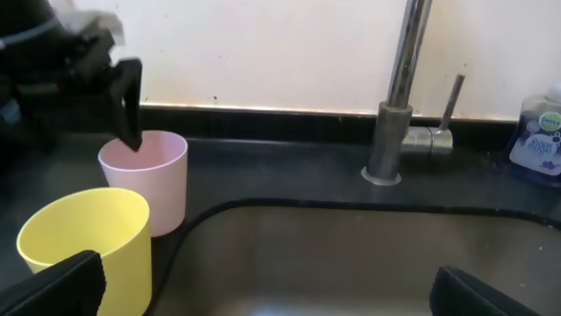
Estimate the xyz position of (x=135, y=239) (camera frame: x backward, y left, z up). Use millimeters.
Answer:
(-207, 91, -51)

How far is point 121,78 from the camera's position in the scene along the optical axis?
27.1 centimetres

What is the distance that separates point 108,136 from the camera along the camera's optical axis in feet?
1.607

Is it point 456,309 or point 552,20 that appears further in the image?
point 552,20

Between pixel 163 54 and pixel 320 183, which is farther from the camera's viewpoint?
pixel 163 54

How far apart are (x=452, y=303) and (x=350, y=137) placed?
0.408 metres

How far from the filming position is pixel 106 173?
28.7 cm

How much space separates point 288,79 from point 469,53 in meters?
0.242

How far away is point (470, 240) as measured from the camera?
376mm

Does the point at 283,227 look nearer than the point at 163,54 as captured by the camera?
Yes

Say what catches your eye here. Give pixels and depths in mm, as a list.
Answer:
- soap bottle [550, 133]: 415 mm
- pink cup [146, 178]: 278 mm
- faucet [406, 72]: 358 mm
- yellow cup [90, 242]: 253 mm

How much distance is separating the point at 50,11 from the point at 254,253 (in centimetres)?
27.2

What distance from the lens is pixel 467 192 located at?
407 mm

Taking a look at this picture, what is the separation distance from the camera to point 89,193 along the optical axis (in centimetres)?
24.5

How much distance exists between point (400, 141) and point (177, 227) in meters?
0.258

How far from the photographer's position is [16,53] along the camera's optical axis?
216 millimetres

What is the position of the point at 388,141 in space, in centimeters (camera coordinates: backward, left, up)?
(-38.7, -12.2, 1.9)

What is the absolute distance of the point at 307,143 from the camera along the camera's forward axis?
49.1 centimetres
